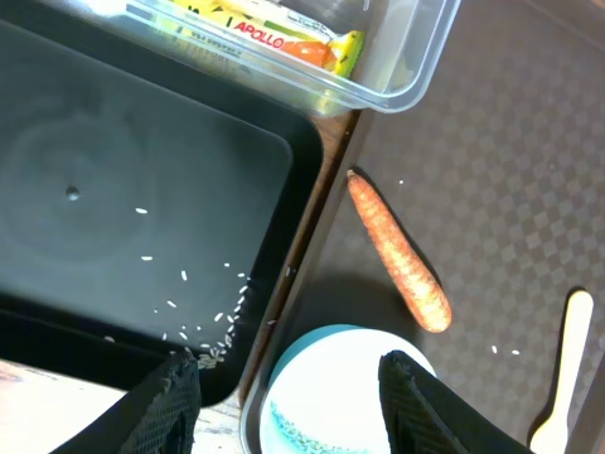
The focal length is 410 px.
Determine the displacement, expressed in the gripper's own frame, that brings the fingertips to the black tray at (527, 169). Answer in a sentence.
Move the gripper 0.190 m to the right, 0.027 m down and 0.236 m forward.
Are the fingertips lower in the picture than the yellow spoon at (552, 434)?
No.
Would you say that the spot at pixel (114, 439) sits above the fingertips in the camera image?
No.
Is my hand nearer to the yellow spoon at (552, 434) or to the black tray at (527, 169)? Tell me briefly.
That would be the black tray.
